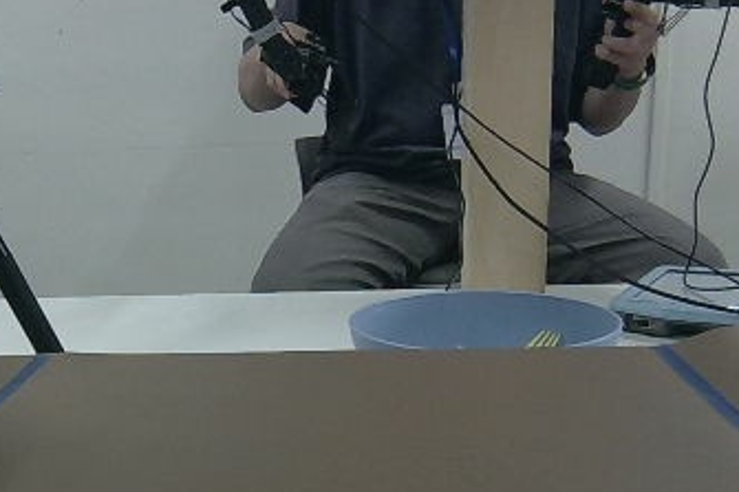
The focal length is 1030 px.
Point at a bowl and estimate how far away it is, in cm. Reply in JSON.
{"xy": [448, 316], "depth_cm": 83.3}
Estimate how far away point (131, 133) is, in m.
2.456
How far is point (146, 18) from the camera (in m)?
2.384
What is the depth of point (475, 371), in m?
0.615
